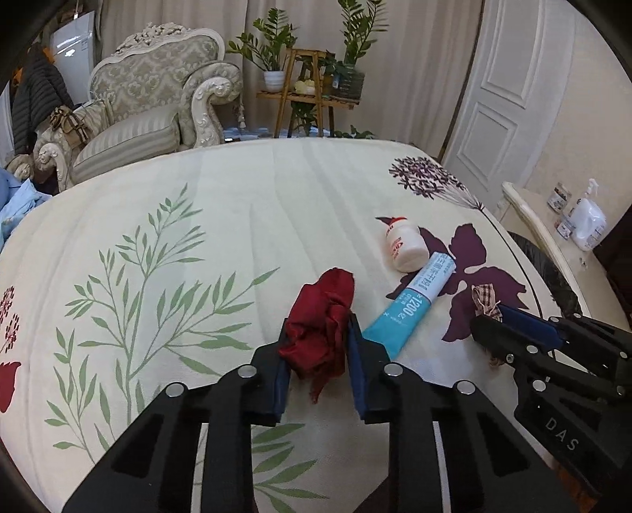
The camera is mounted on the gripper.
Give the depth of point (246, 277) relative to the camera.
0.142 m
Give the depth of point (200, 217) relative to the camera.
0.175 m
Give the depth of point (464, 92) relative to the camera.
1.256 m
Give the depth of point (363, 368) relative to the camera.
0.080 m
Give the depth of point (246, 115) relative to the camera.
1.464 m
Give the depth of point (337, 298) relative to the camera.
0.111 m
